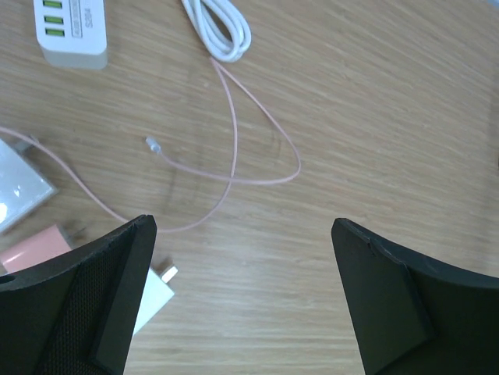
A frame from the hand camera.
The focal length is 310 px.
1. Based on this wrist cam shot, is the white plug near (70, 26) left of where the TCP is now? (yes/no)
yes
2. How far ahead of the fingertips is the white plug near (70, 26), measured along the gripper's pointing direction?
16.8 centimetres
